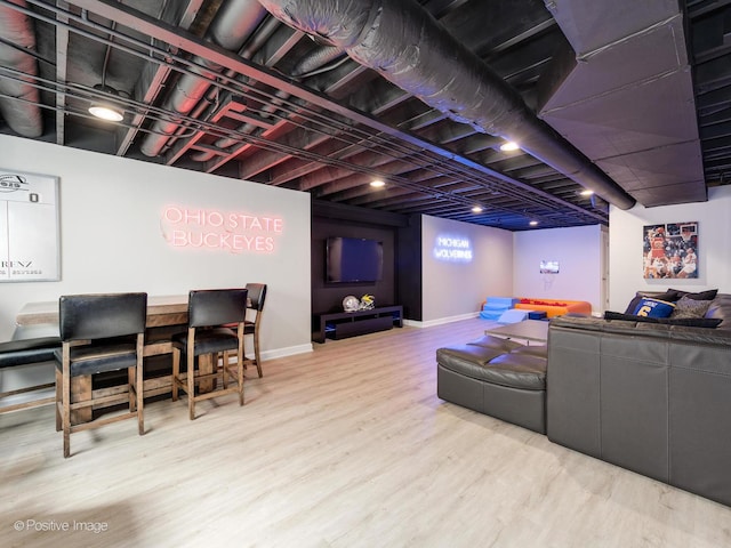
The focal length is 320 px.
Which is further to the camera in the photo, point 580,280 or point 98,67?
point 580,280

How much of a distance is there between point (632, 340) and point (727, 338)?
0.43 meters

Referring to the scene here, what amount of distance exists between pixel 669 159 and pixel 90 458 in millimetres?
5623

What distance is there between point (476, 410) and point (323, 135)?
302 cm

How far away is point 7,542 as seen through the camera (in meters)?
1.60

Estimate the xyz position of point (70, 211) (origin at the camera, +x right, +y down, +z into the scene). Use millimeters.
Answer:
(-3153, -665, 3404)

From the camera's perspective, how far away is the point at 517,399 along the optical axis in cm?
268

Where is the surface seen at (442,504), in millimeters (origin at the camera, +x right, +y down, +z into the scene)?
(447, 1335, 1850)

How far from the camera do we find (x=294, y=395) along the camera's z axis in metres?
3.43

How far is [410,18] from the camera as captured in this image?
4.74 ft

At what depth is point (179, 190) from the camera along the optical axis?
13.4 feet

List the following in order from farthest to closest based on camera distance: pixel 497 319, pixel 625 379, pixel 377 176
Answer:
1. pixel 497 319
2. pixel 377 176
3. pixel 625 379

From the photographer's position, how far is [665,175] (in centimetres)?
366

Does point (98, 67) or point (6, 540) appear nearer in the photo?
point (6, 540)

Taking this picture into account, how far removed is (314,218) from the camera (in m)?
6.41

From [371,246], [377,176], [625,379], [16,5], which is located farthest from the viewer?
[371,246]

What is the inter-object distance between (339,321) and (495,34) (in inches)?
214

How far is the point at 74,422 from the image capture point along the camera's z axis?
9.04 ft

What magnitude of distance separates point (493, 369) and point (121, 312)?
3.10m

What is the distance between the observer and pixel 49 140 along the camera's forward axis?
331 centimetres

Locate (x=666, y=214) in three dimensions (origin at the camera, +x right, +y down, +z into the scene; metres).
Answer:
(5.17, -1.03, 5.48)

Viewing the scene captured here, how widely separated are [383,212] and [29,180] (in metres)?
5.65

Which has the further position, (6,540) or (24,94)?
(24,94)
